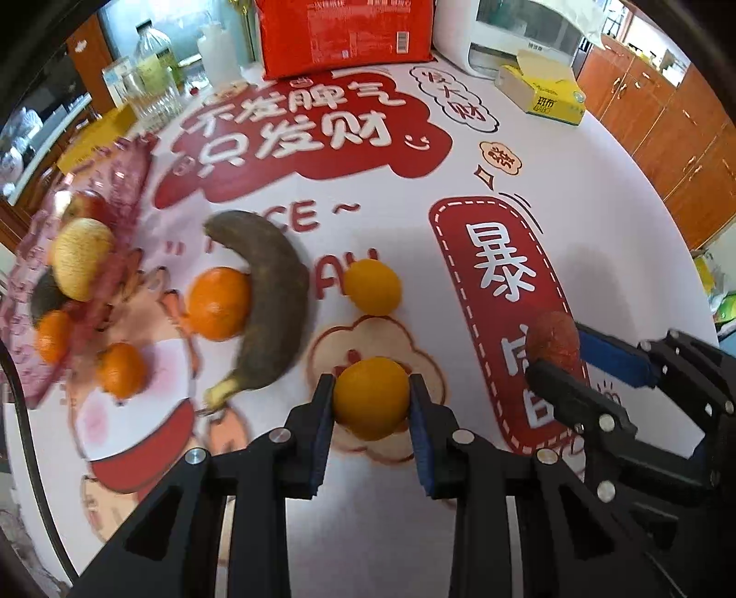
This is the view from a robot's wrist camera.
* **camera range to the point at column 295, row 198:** 21.3 centimetres
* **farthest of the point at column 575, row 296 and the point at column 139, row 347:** the point at column 575, row 296
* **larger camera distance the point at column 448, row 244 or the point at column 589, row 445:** the point at column 448, row 244
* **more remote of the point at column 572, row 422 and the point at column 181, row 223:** the point at column 181, row 223
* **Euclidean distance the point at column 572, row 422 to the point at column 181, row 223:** 30.1 centimetres
